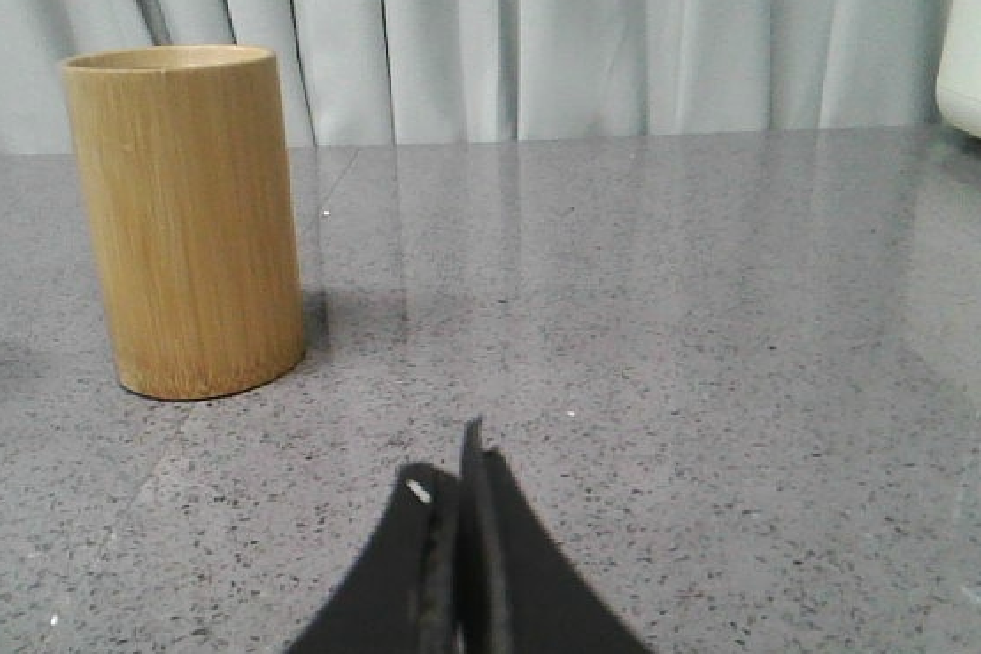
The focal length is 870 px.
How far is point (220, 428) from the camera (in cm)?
33.0
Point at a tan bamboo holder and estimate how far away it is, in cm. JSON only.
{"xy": [185, 218], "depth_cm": 32.3}
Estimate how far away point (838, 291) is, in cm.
42.2
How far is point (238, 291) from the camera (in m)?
0.34
